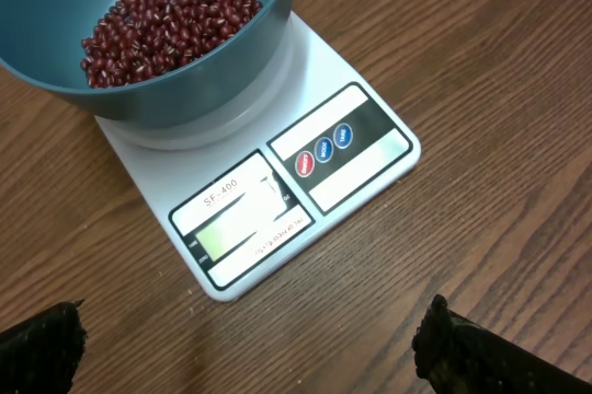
**Is the gripper going to be short of the bowl near (180, 92) even after moving 0.2 meters in the direction it points? (yes/no)**
no

**Let me know the depth of the scale near (288, 186). Answer in m.**
0.207

**How far should you strafe to line up with the scale near (288, 186), in m? Count right as positive.**
0.019

**gripper to the bowl near (180, 92): go left or go right?**
left

